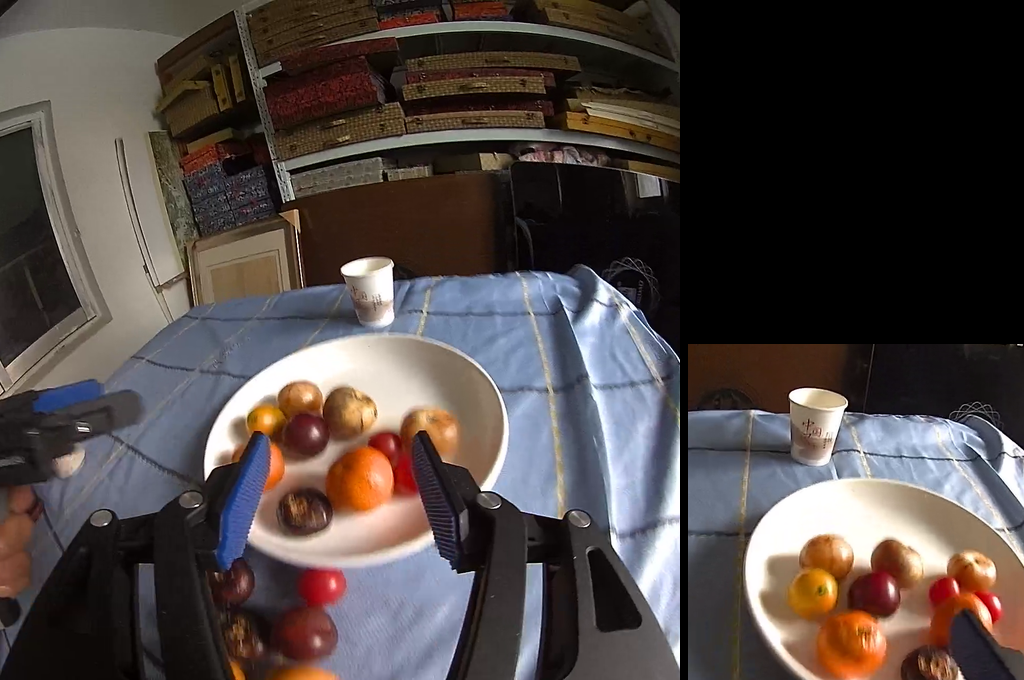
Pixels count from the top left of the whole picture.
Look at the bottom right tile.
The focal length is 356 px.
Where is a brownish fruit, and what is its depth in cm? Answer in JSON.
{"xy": [826, 555], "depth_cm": 27.4}
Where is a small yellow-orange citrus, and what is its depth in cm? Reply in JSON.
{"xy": [812, 592], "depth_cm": 24.2}
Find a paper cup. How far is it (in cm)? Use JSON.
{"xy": [817, 434], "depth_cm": 42.0}
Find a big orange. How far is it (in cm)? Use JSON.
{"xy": [850, 645], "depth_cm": 20.8}
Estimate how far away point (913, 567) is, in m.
0.273
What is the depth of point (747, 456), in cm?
45.3
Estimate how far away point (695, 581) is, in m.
0.285
